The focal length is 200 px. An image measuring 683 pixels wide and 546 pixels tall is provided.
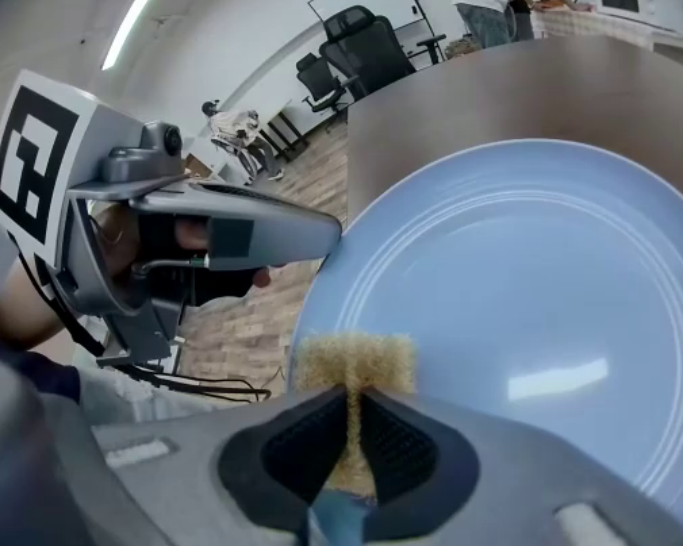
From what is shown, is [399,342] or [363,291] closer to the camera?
[399,342]

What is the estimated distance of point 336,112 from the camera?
116.61 inches

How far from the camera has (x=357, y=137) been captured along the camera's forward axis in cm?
31.3

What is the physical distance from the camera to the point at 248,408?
0.07 m

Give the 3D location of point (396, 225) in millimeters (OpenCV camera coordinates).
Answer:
(38, -34, 139)

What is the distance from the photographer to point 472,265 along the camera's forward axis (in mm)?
113

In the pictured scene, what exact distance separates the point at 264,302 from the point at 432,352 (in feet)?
5.98

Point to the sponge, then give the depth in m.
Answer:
[355,357], 0.113 m

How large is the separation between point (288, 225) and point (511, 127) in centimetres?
23.4

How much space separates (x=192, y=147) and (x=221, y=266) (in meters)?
5.17

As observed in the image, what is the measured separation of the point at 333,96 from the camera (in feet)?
8.13

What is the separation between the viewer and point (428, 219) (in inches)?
5.25

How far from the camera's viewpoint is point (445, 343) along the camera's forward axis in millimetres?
102

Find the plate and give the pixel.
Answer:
(548,296)

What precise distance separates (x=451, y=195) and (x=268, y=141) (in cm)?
411.6

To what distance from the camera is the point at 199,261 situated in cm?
9.5

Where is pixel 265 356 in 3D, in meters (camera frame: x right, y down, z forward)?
(-0.580, 0.626, 1.439)

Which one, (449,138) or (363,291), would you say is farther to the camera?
(449,138)

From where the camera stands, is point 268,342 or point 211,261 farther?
point 268,342
